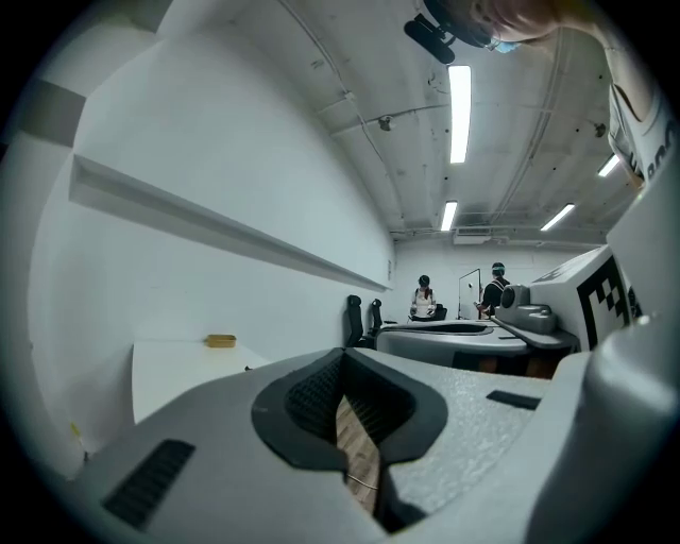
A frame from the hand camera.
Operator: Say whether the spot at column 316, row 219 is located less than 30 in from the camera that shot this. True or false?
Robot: False.
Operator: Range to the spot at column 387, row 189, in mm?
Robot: About 2870 mm.
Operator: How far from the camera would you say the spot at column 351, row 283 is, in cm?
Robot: About 254.8 cm.
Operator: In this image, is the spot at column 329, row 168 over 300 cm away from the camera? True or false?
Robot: False.
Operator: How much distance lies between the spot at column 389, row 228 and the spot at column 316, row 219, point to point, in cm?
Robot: About 334.2 cm.
